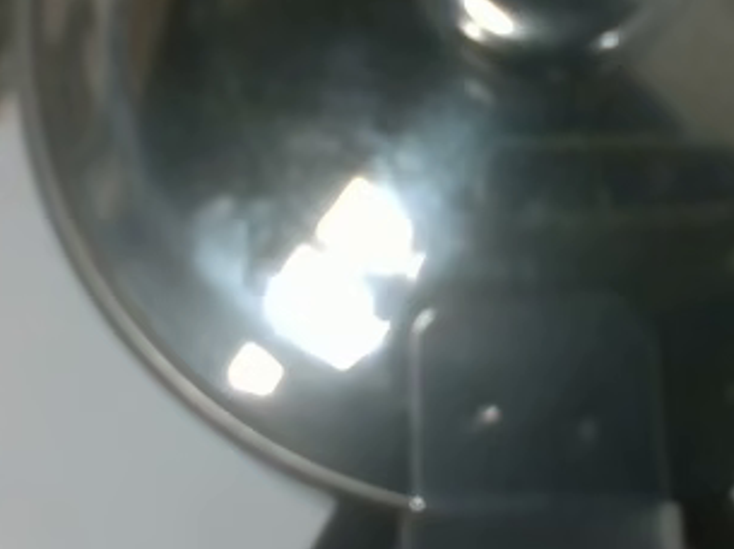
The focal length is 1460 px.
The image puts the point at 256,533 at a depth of 23.2 cm.
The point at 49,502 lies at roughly 23.2 cm from the camera.
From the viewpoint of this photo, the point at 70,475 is 23.3 cm away.
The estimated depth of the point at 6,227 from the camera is 23.5 cm.
